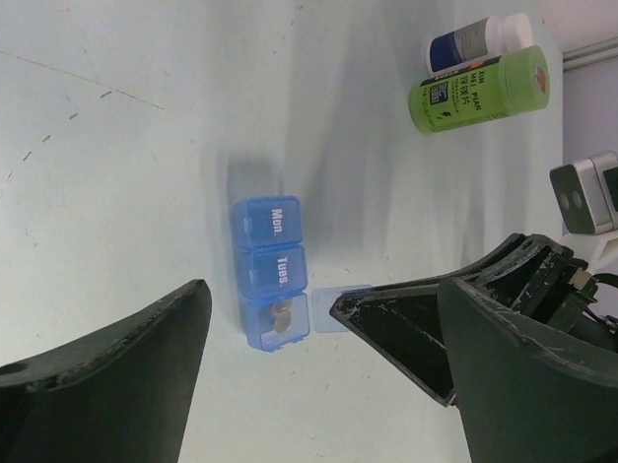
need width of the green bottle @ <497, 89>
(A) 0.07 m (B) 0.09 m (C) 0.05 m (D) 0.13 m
(C)

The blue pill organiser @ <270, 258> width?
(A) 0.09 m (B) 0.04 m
(B)

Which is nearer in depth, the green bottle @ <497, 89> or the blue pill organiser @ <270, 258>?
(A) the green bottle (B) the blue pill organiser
(B)

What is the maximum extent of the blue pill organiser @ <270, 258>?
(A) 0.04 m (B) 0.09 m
(B)

